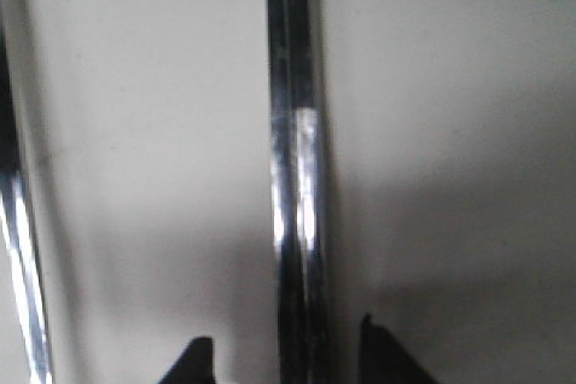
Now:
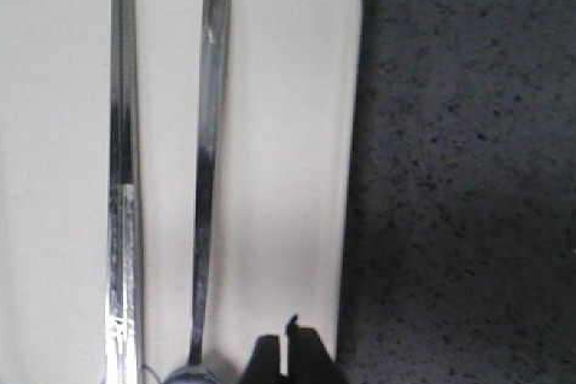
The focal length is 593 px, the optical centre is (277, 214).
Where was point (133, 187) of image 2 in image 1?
[315, 113]
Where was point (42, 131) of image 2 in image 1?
[141, 9]
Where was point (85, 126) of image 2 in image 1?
out of view
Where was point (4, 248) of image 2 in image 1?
[96, 218]
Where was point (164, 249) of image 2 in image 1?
[372, 218]
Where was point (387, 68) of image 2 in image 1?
out of view
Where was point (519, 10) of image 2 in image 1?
out of view
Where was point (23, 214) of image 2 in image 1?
[122, 162]
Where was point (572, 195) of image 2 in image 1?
out of view
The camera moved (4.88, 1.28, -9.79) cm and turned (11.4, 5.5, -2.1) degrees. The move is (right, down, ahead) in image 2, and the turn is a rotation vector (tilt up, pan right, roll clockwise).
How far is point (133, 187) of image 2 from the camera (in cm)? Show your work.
In image 1: (315, 113)
Lens distortion: small
Without the rotation = (315, 113) rotated by (-11.4, -5.5, 2.1) degrees = (259, 232)
Disparity in x = 259 - 133 = 126 px
Pixels from centre = 259 - 277 = -18 px
Depth = (focal length * move right - pixels from centre * move ahead) / disparity = (593 * 4.88 - (-18) * (-9.79)) / 126 = (2893.84 - 176.22) / 126 = 2717.62 / 126 = 21.6 cm
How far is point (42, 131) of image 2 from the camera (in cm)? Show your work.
In image 1: (141, 9)
Lens distortion: small
Without the rotation = (141, 9) rotated by (-11.4, -5.5, 2.1) degrees = (93, 125)
Disparity in x = 93 - 42 = 51 px
Pixels from centre = 93 - 277 = -184 px
Depth = (focal length * move right - pixels from centre * move ahead) / disparity = (593 * 4.88 - (-184) * (-9.79)) / 51 = (2893.84 - 1801.36) / 51 = 1092.48 / 51 = 21.4 cm
